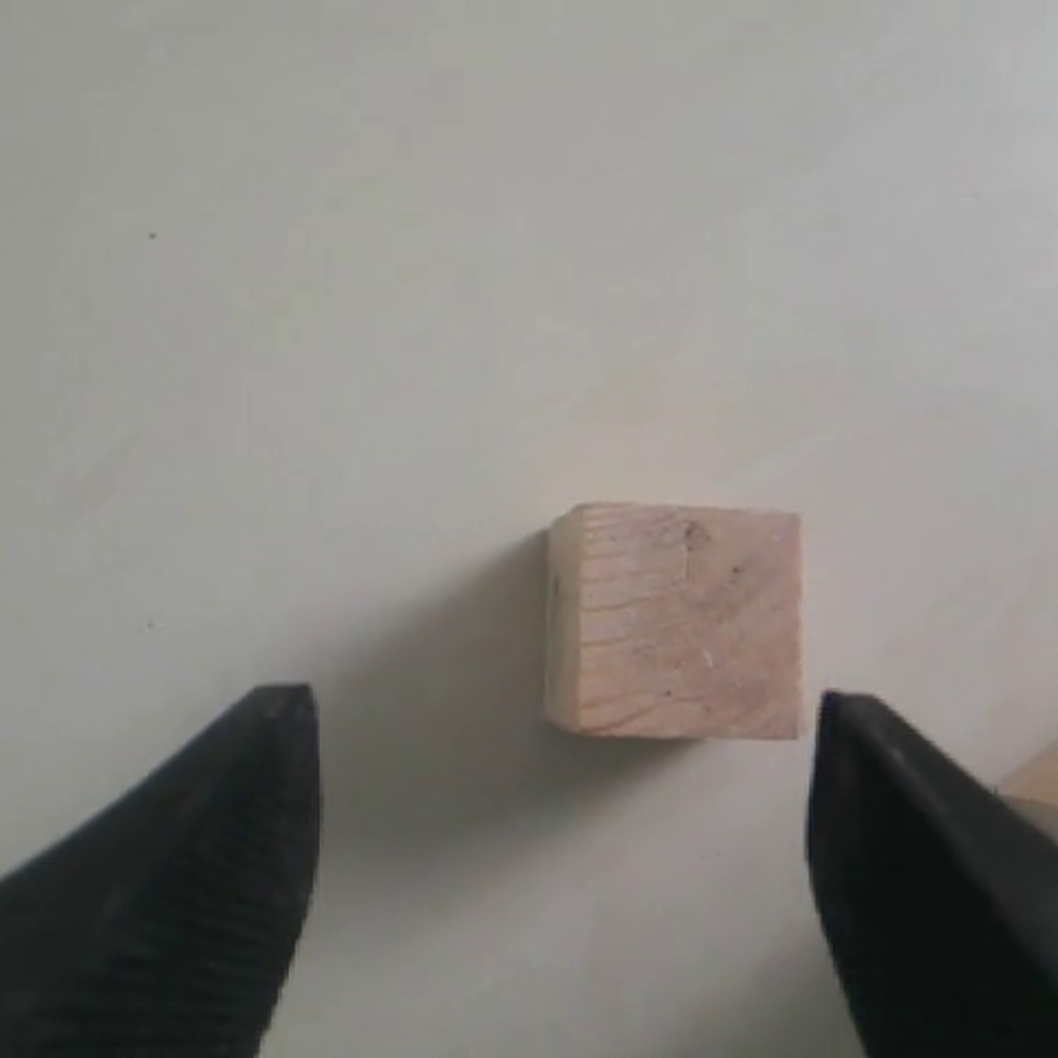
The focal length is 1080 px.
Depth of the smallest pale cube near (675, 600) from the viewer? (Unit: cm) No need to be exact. Around 18 centimeters.
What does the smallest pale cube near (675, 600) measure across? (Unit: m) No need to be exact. Around 0.04 meters, I'd say.
